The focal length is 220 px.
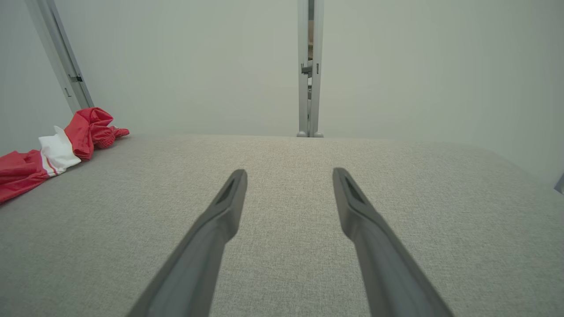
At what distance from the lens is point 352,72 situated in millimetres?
783

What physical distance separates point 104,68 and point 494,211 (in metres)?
1.330

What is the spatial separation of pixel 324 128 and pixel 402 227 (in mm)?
665

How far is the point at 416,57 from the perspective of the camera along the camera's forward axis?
72.1 cm

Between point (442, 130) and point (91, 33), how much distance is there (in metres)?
1.458

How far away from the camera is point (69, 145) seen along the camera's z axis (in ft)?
1.465

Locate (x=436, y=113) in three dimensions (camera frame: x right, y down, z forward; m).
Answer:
(0.569, -0.163, 0.790)

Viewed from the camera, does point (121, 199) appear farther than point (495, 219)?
Yes

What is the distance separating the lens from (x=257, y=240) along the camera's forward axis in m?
0.258

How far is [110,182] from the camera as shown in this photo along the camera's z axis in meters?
0.376

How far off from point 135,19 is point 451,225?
1.138m

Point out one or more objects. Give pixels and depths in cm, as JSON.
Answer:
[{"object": "garment", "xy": [48, 152], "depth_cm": 43.1}]

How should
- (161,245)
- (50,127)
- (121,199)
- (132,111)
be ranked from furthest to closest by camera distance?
(132,111)
(50,127)
(121,199)
(161,245)

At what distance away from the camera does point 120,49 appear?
0.878m

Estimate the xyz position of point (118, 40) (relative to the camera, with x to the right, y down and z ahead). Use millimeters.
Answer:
(-667, -481, 861)

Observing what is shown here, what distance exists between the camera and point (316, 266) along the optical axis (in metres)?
0.230

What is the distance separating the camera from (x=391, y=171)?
1.233 feet

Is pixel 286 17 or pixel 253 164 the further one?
pixel 286 17
